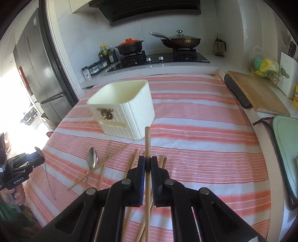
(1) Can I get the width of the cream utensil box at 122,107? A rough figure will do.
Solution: About 177 millimetres, judging by the image.
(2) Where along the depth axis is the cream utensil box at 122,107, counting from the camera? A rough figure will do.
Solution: Maybe 243 millimetres.
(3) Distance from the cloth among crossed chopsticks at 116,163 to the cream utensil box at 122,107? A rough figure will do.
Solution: Just about 142 millimetres.
